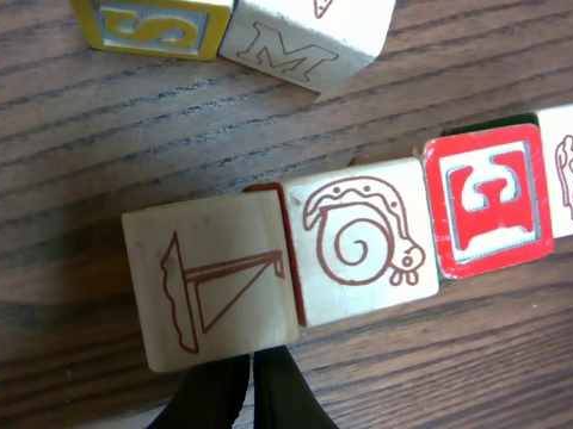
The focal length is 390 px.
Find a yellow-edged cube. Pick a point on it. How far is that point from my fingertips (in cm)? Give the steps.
Where the fingertips would meet: at (232, 352), depth: about 9.5 cm
Yellow-edged cube: at (152, 28), depth: about 8.1 cm
Forward = object depth - fingertip depth = 8.1 - 9.5 = -1.4 cm
Right of the fingertips: about -1.7 cm
Down from the fingertips: about -7.3 cm
Straight-line distance = sqrt(forward^2 + right^2 + down^2) = sqrt((-1.4)^2 + (-1.7)^2 + (-7.3)^2) = 7.6 cm
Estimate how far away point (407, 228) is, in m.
0.078
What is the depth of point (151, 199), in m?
0.098
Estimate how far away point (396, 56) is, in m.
0.109
